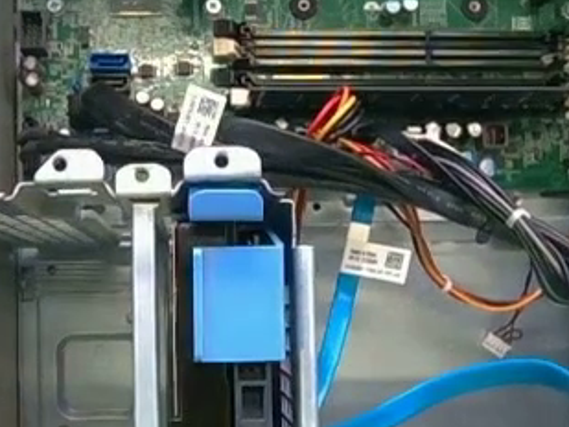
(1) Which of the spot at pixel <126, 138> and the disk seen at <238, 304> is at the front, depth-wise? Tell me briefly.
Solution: The disk seen at <238, 304>, by the look of it.
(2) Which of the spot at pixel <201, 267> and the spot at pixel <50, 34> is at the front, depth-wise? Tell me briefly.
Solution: The spot at pixel <201, 267>, by the look of it.
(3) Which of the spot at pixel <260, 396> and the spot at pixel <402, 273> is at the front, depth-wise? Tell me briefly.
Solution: The spot at pixel <260, 396>, by the look of it.
